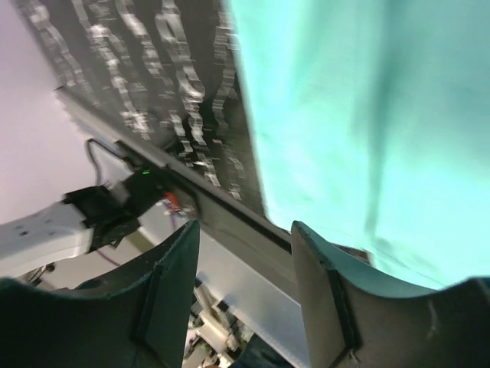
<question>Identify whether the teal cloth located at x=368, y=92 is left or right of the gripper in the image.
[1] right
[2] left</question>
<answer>[1]</answer>
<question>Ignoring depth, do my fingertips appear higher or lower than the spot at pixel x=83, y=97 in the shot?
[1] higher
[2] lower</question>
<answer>[2]</answer>
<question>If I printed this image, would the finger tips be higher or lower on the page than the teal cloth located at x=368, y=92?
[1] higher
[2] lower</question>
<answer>[2]</answer>
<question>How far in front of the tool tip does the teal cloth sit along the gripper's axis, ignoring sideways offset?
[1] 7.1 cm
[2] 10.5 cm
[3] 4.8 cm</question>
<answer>[3]</answer>
